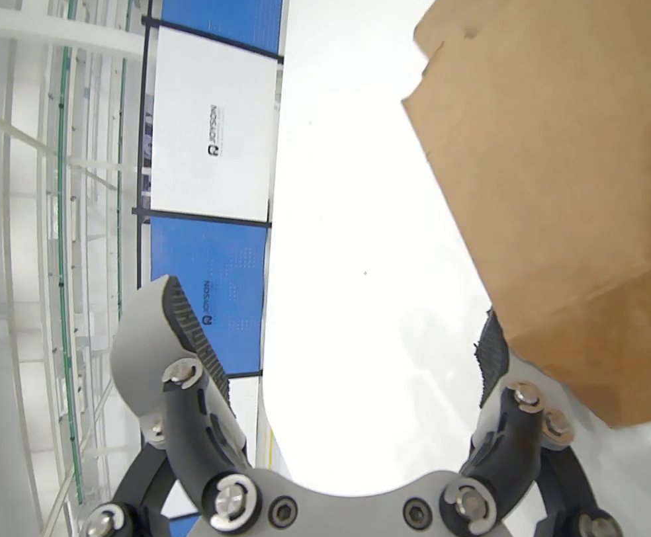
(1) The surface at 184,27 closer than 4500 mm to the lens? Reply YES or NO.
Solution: YES.
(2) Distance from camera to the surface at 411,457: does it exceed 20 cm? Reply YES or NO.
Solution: NO.
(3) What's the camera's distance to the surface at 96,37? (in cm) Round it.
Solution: About 239 cm.
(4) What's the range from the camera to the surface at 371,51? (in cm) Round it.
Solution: About 22 cm.
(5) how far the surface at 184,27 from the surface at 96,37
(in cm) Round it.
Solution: About 65 cm.
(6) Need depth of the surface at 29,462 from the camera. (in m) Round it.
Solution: About 3.98 m.
